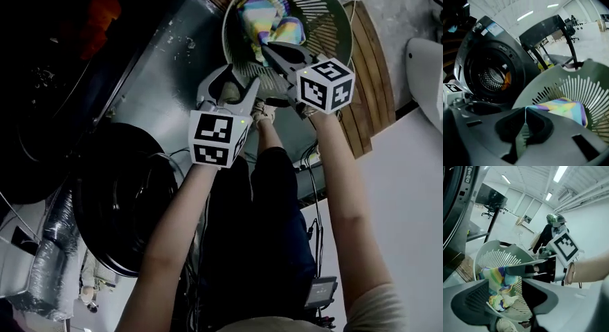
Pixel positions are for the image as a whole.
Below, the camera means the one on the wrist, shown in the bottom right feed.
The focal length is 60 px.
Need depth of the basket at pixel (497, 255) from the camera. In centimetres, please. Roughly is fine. 36cm
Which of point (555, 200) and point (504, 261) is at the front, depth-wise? point (504, 261)
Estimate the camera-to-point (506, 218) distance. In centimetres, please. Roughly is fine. 272cm
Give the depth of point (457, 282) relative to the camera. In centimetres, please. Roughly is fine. 22cm
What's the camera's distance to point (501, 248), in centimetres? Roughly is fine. 35cm
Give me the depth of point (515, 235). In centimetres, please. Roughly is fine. 247cm
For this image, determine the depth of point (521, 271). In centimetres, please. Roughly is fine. 14cm
